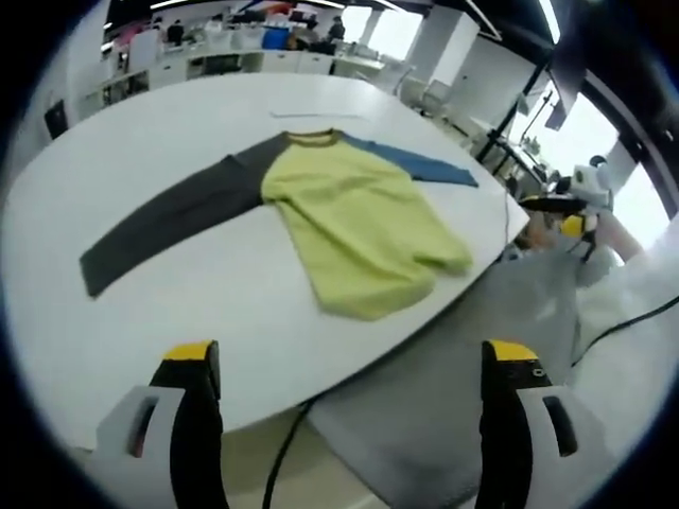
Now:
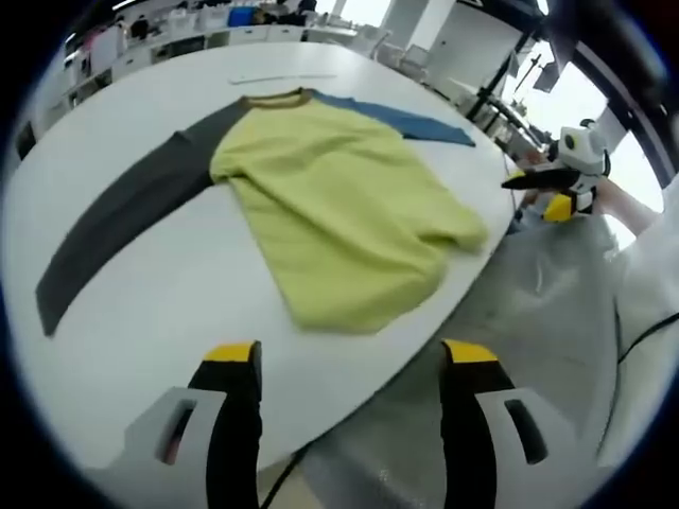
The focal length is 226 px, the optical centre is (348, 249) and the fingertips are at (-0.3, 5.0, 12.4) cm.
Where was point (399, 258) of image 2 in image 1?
[399, 272]
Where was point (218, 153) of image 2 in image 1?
[266, 179]
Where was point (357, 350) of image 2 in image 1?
[358, 332]
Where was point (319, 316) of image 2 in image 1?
[337, 305]
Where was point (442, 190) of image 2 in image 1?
[439, 225]
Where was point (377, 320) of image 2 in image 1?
[377, 313]
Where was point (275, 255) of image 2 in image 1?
[309, 260]
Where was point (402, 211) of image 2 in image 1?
[404, 239]
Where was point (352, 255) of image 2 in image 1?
[364, 266]
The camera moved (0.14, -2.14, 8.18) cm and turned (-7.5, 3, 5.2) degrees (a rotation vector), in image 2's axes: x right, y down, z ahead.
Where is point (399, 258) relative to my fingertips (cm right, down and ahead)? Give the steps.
In image 1: (399, 272)
Lens distortion: too large to triangulate
Depth by eye ≈ 20.0 cm
Right of the camera = (x - centre x) * depth / focal length = (399 - 348) * 20.0 / 226 = 4.5 cm
Down from the camera = (y - centre y) * depth / focal length = (258 - 249) * 20.0 / 226 = 0.8 cm
From the fingertips = (right, down, depth) - fingertips = (4.5, 0.8, 20.0) - (-0.3, 5.0, 12.4) = (4.8, -4.2, 7.6) cm
Would closing now pinch that exact spot? no
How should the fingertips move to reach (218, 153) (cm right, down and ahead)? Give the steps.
In image 1: (266, 179)
Lens distortion: too large to triangulate
Depth by eye ≈ 22.3 cm
Right of the camera ≈ -15.9 cm
Down from the camera ≈ -11.7 cm
From the fingertips = (right, down, depth) - fingertips = (-15.9, -11.7, 22.3) - (-0.3, 5.0, 12.4) = (-15.6, -16.7, 9.9) cm
Would closing now pinch that exact spot? no
